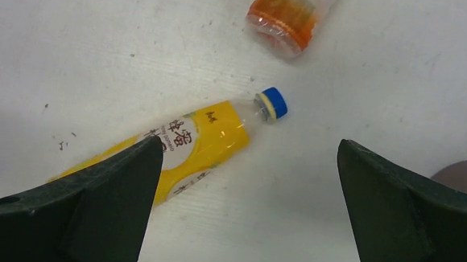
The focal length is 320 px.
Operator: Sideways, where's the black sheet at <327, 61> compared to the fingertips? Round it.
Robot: No black sheet in view, so I can't say.
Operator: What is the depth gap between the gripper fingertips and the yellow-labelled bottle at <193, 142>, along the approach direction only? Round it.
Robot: 7 cm.
